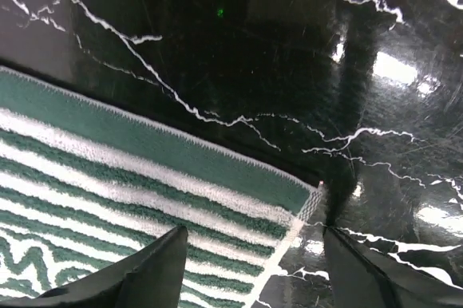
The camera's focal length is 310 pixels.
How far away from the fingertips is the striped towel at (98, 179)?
Approximately 0.075 meters.
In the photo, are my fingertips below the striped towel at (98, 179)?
Yes.
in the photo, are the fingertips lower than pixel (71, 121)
Yes.
